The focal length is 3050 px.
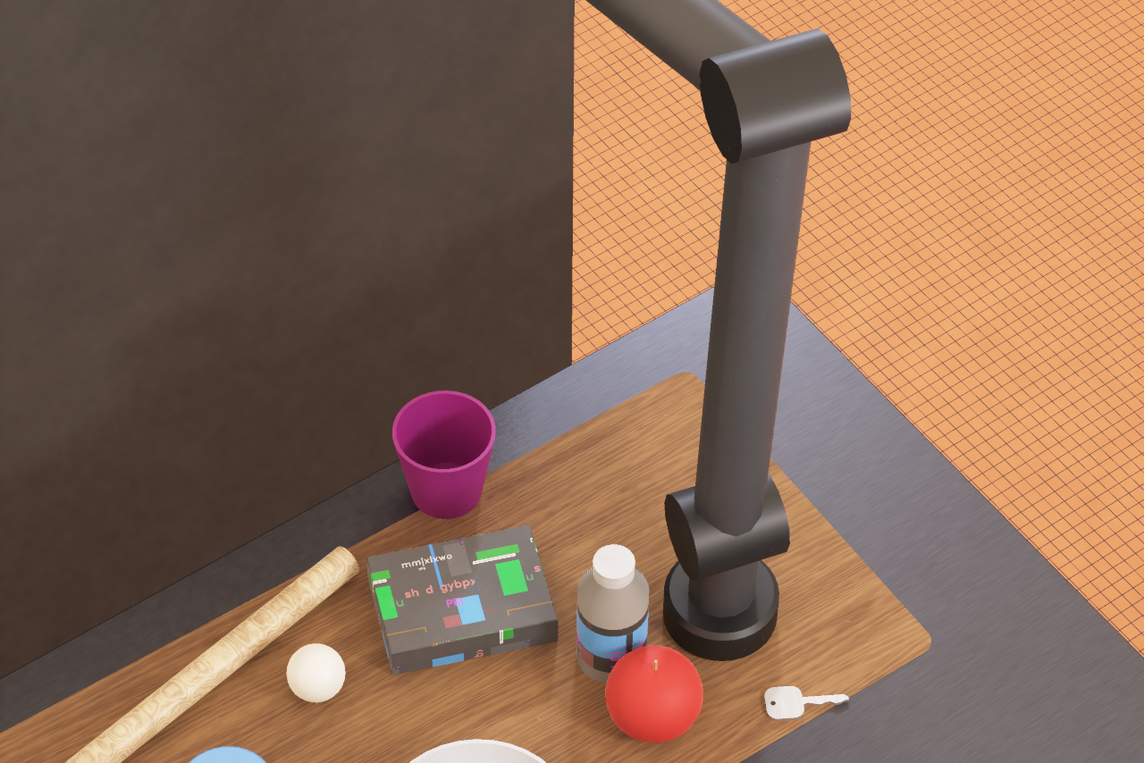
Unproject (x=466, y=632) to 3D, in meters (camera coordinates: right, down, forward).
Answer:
(-0.078, 0.185, 2.244)

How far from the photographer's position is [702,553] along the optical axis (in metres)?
2.161

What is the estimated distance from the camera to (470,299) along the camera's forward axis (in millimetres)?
2793

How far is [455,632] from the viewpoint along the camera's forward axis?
2244 mm

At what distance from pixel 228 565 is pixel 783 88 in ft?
2.368

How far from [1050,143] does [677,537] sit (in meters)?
1.665

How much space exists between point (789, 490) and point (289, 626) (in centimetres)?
40.3

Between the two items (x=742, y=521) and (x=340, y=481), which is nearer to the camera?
(x=742, y=521)

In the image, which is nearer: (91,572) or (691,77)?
(691,77)

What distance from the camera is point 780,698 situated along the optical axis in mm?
2239

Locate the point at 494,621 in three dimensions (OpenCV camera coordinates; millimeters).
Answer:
(-57, 177, 2250)

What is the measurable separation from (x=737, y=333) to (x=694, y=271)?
5.334 ft

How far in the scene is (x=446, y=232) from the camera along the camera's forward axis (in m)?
2.701

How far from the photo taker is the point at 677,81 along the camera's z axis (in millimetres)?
3794

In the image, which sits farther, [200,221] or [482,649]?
[200,221]

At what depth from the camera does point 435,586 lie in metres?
2.269

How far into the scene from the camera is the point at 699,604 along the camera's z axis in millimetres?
2246
